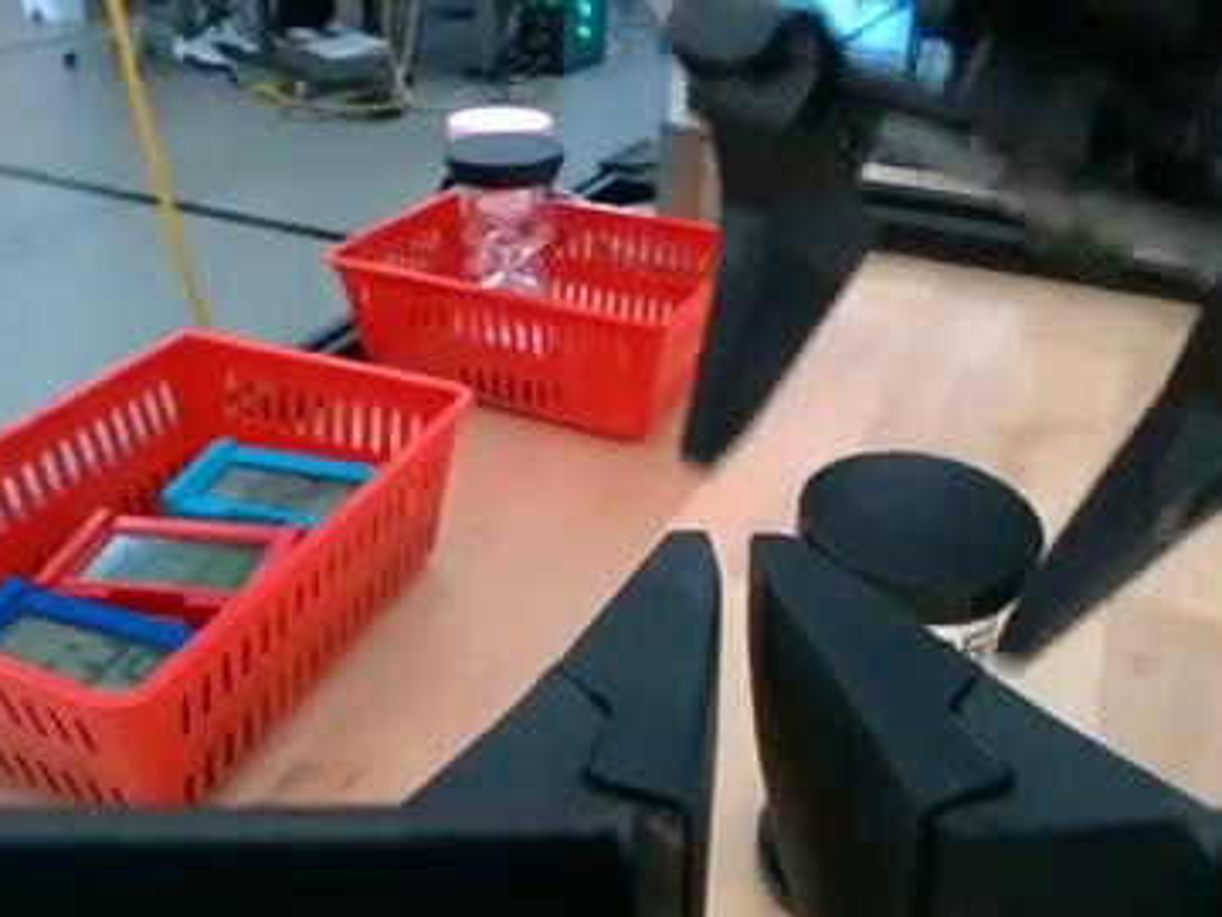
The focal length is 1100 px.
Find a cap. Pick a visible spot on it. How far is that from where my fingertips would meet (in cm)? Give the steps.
Where the fingertips would meet: pixel (728, 571), depth ~ 11.0 cm
Cap: pixel (921, 534), depth ~ 19.7 cm
Ahead = object depth - fingertip depth = 19.7 - 11.0 = 8.7 cm
Right of the fingertips ~ 4.3 cm
Down from the fingertips ~ 0.9 cm
Distance = sqrt(ahead**2 + right**2 + down**2) = sqrt(8.7**2 + 4.3**2 + 0.9**2) = 9.7 cm
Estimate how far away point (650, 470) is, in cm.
40.5
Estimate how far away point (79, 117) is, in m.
3.85
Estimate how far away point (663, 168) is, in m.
0.56
